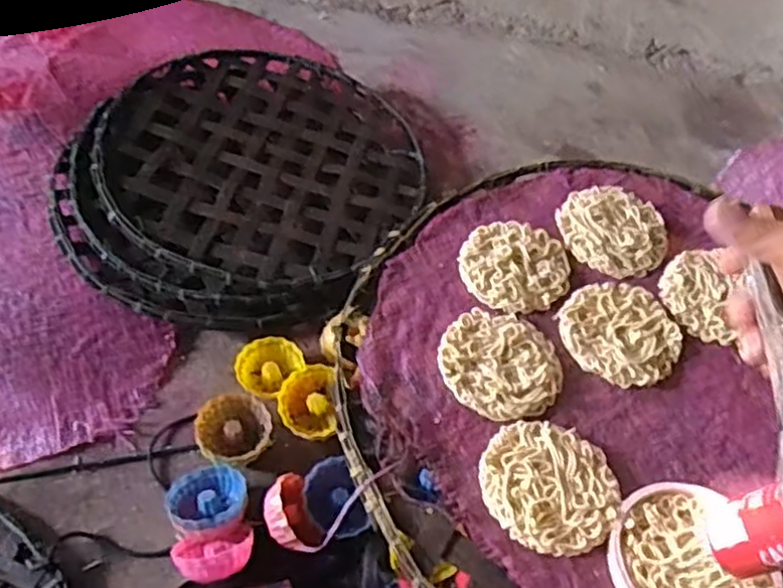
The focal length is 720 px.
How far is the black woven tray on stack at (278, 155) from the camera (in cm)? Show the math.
Edge pixels: (89, 168), (426, 168)
Physical size ≈ 37.8 cm
Apparent size = 426 − 89 = 337 px
Depth = focal length × physical size / apparent size = 720 × 37.8 / 337 = 80.8 cm
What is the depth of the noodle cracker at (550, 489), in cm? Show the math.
Edge pixels: (480, 488), (620, 488)
Physical size ≈ 7.9 cm
Apparent size = 620 − 480 = 140 px
Depth = focal length × physical size / apparent size = 720 × 7.9 / 140 = 40.6 cm
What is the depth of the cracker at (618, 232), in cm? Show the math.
Edge pixels: (558, 231), (667, 231)
Physical size ≈ 8.0 cm
Apparent size = 667 − 558 = 109 px
Depth = focal length × physical size / apparent size = 720 × 8.0 / 109 = 52.8 cm
